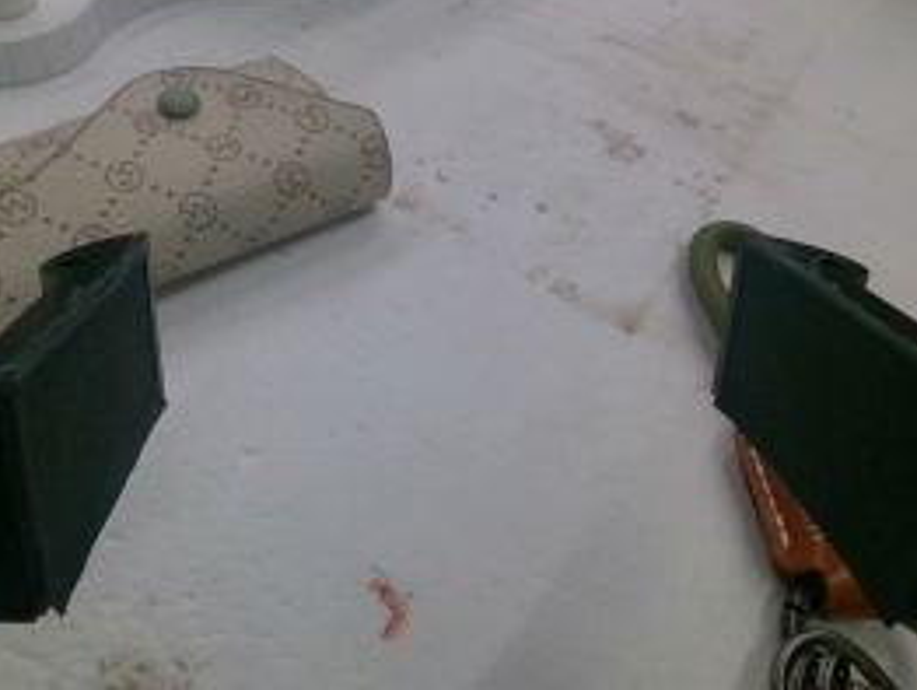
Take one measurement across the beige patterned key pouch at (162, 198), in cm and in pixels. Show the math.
Real span ≈ 5.1 cm
Endpoints: (121, 87), (191, 274)
Span in the image = √((191 − 121)² + (274 − 87)²) = 200 px
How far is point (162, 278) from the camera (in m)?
0.177
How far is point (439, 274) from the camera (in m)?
0.197
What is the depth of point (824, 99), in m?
0.266
